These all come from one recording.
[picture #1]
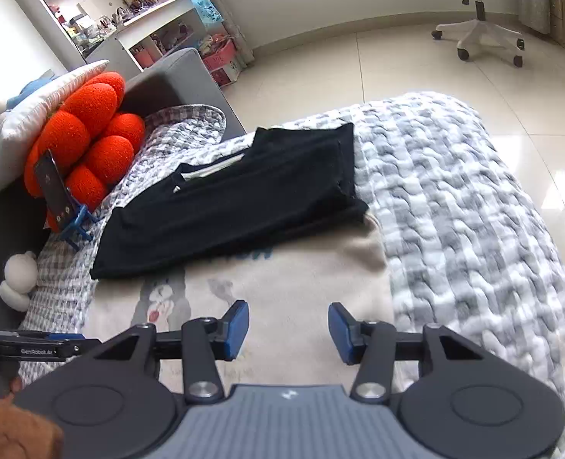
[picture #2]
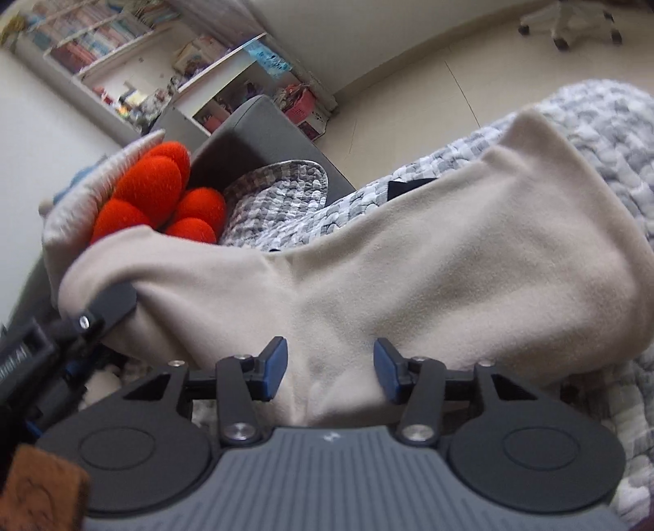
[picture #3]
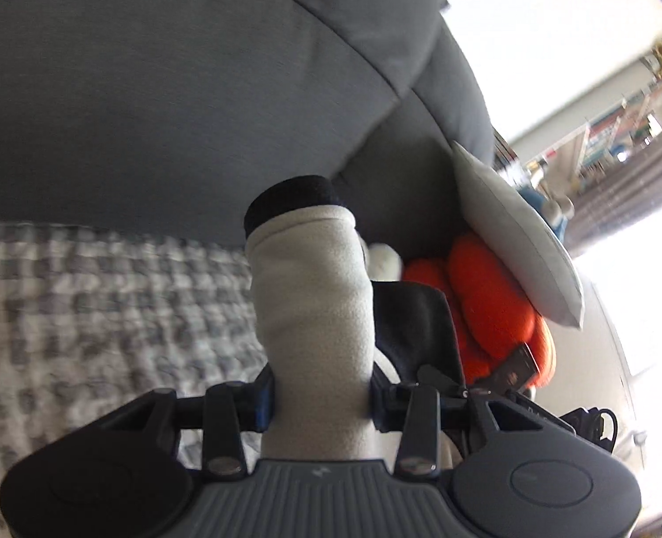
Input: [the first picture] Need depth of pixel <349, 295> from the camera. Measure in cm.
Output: Roughly 21 centimetres
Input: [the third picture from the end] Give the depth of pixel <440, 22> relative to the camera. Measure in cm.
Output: Roughly 135 centimetres
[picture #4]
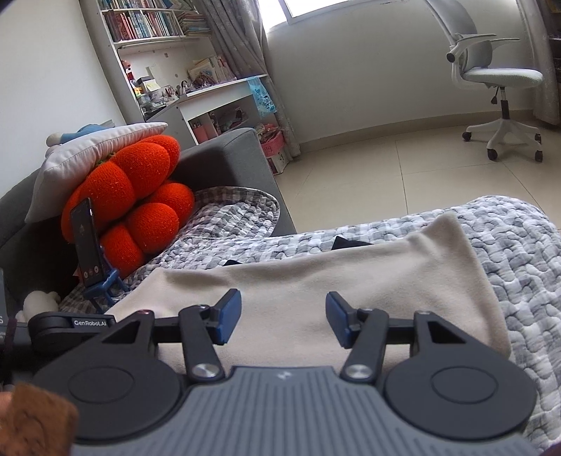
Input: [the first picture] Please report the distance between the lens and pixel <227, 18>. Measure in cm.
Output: Roughly 153 centimetres
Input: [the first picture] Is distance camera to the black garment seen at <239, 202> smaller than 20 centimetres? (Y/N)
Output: N
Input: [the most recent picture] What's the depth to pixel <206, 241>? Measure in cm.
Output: Roughly 50 centimetres
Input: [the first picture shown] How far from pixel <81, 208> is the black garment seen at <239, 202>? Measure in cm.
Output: Roughly 41 centimetres
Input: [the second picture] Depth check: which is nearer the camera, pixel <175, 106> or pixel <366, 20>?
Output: Pixel <175, 106>
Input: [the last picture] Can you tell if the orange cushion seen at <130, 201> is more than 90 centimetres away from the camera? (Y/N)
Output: N
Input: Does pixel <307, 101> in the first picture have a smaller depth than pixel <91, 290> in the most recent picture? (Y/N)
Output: N
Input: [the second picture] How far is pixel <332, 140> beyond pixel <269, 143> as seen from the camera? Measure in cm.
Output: Roughly 103 centimetres
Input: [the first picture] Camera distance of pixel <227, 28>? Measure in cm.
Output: Roughly 160 centimetres
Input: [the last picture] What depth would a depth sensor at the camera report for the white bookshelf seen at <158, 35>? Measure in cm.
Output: Roughly 115 centimetres
